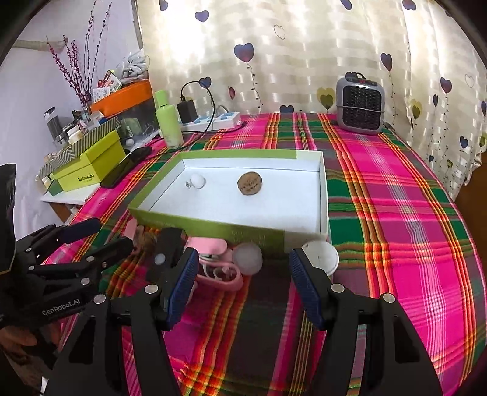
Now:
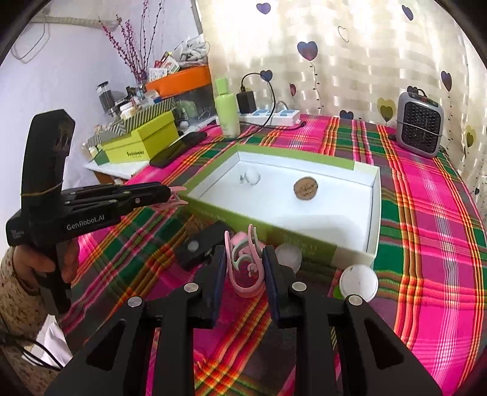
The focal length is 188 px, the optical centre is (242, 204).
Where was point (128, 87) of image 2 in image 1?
[74, 111]
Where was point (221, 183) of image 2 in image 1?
[169, 192]
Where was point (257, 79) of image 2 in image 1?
[197, 87]
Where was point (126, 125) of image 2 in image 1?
[74, 150]
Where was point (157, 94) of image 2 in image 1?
[101, 115]
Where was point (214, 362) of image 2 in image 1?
[197, 366]
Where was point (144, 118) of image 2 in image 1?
[90, 141]
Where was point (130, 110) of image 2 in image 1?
[77, 134]
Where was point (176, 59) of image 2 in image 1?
[118, 77]
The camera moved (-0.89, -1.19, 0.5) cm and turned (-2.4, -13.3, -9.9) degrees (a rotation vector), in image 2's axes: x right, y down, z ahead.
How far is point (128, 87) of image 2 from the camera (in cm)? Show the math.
In image 1: (74, 111)
Lens distortion: too large to triangulate
Depth by eye: about 82.8 cm
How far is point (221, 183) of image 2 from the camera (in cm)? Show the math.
In image 1: (169, 192)
Lens distortion: small
With the camera's turn undone = (169, 192) rotated by (2.4, 13.3, 9.9) degrees = (219, 177)
Shift in y = 177 - 183 = -6 px, too small to triangulate
Depth by eye: about 29.9 cm
